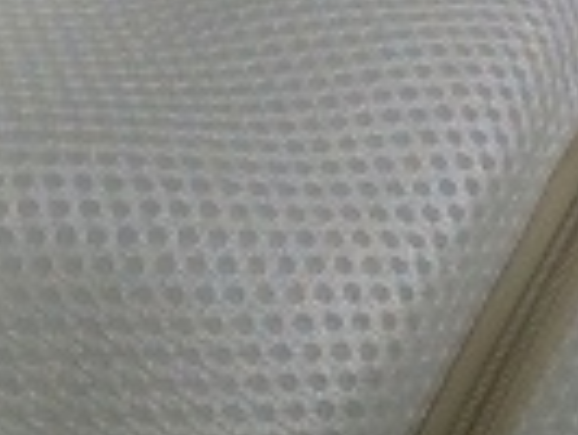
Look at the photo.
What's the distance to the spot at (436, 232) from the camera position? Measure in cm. 16.5 centimeters.
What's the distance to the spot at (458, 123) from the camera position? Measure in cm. 17.7 centimeters.
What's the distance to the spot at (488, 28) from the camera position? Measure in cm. 19.0 centimeters.
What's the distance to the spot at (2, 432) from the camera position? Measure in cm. 14.1 centimeters.
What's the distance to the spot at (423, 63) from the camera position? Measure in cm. 18.3 centimeters.
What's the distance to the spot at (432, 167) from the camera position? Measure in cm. 17.2 centimeters.
